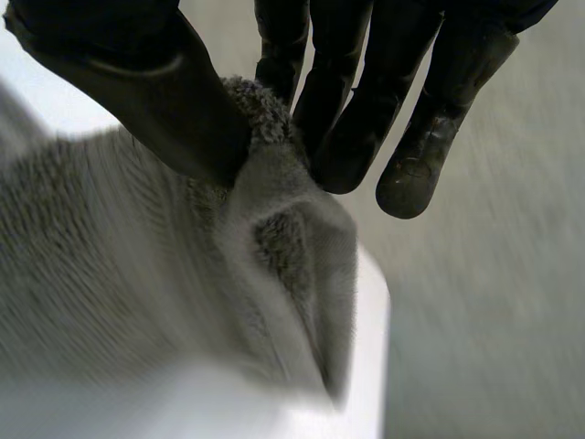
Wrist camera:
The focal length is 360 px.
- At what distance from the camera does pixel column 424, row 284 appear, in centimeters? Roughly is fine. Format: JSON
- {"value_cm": 64}
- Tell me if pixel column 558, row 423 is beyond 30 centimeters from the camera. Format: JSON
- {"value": true}
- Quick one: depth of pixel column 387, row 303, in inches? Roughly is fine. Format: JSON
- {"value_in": 24}
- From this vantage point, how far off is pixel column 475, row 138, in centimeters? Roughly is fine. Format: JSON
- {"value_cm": 54}
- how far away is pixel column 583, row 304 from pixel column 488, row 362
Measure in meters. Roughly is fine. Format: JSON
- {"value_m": 0.18}
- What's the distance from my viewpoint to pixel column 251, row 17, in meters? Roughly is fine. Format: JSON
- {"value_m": 0.58}
